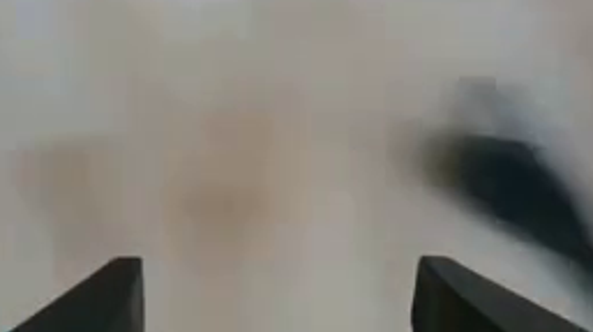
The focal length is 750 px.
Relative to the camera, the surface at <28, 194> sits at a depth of 0.18 meters.
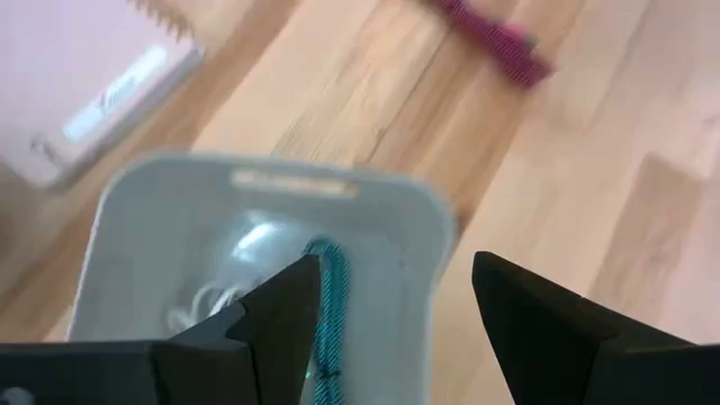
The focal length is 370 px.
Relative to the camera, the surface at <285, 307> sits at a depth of 0.07 meters.
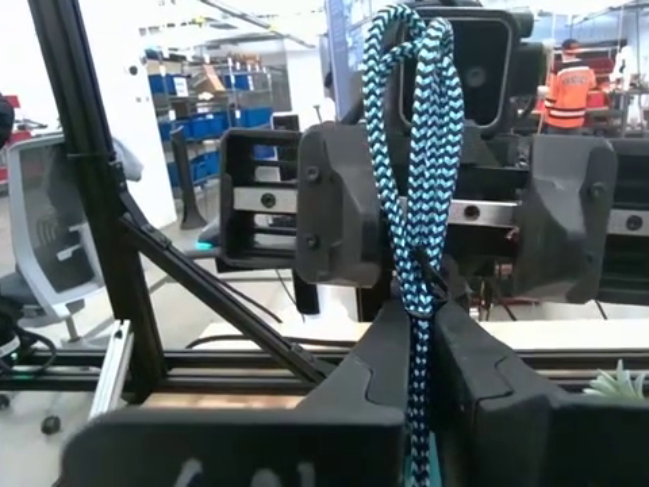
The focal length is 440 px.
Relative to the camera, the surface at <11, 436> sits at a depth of 1.74 meters.
